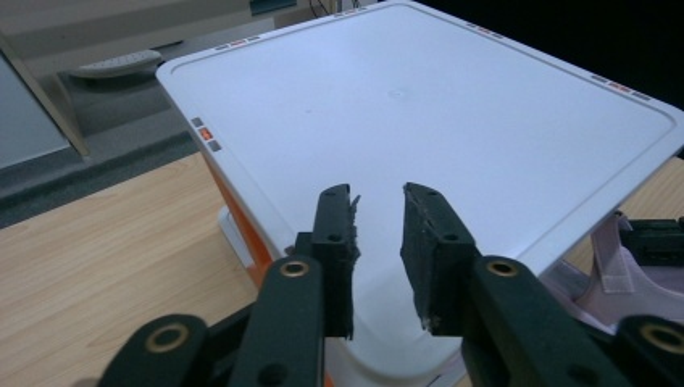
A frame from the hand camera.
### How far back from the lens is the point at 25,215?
Roughly 1.139m.

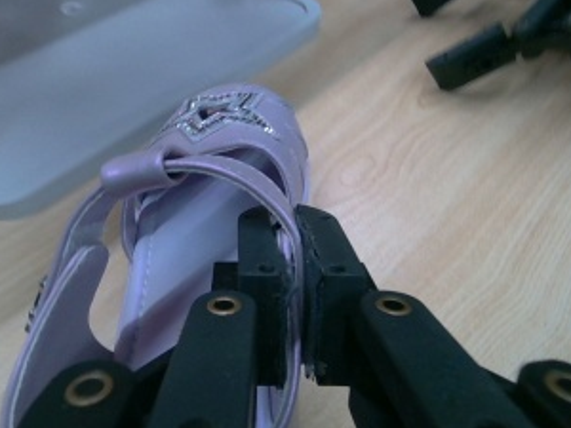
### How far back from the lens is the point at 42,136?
Roughly 0.198m.

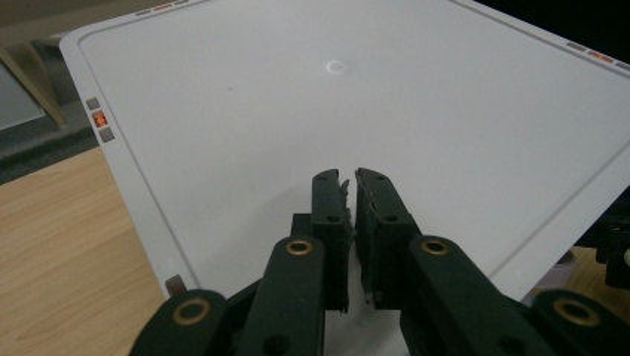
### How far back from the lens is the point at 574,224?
Roughly 0.110m.

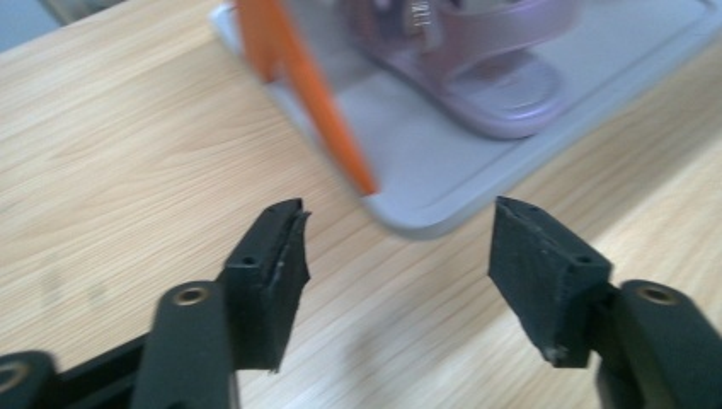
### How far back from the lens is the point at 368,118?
Roughly 0.200m.

